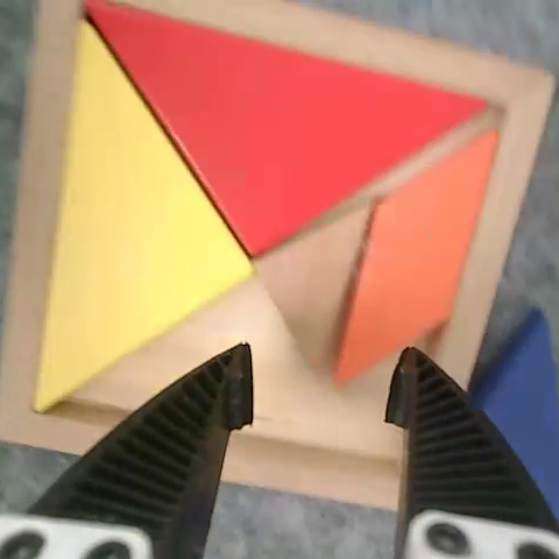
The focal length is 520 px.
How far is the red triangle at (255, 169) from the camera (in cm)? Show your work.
Real size ≈ 4.5 cm
Edges: (238, 237), (287, 50)
Size in pixels = √((287 - 238)² + (237 - 50)²) = 193 px
Distance from the camera = focal length × real size / size in pixels = 520 × 4.5 / 193 = 12.1 cm
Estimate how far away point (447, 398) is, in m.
0.104
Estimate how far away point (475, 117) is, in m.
0.129
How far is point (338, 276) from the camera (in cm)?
13.3
